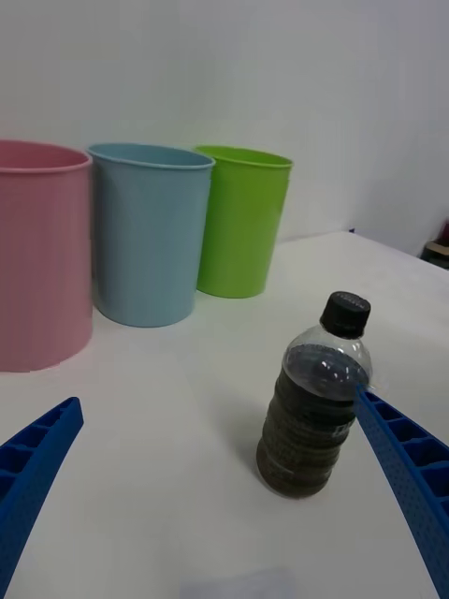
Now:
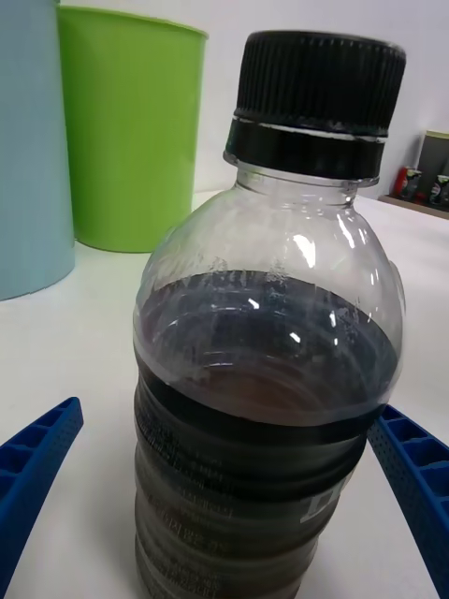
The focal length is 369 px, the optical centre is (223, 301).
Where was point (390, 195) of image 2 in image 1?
[437, 241]
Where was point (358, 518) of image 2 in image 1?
[360, 465]
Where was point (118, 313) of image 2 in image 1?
[226, 341]
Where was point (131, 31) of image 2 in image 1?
[250, 171]
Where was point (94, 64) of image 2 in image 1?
[224, 186]
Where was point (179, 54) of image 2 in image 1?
[276, 180]
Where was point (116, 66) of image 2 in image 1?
[237, 189]
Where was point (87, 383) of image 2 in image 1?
[217, 382]
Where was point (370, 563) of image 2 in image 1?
[363, 482]
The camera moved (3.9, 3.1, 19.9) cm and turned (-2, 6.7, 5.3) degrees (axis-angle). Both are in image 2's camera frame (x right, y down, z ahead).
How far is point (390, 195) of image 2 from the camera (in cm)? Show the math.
In image 1: (437, 241)
Lens distortion: small
Without the rotation = (437, 241) rotated by (2, -6.7, -5.3) degrees = (378, 215)
Shift in y = 215 - 195 = 20 px
Pixels from centre = 215 - 301 = -86 px
Depth = (focal length * move down - pixels from centre * move ahead) / shift = (369 * 3.1 - (-86) * 19.9) / 20 = (1143.9 - (-1711.4)) / 20 = 2855.3 / 20 = 142.8 cm
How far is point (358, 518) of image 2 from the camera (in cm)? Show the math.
In image 1: (360, 465)
Lens distortion: small
Without the rotation = (360, 465) rotated by (2, -6.7, -5.3) degrees = (324, 433)
Shift in y = 433 - 518 = -85 px
Pixels from centre = 433 - 301 = 132 px
Depth = (focal length * move down - pixels from centre * move ahead) / shift = (369 * 3.1 - 132 * 19.9) / (-85) = (1143.9 - 2626.8) / (-85) = -1482.9 / (-85) = 17.4 cm
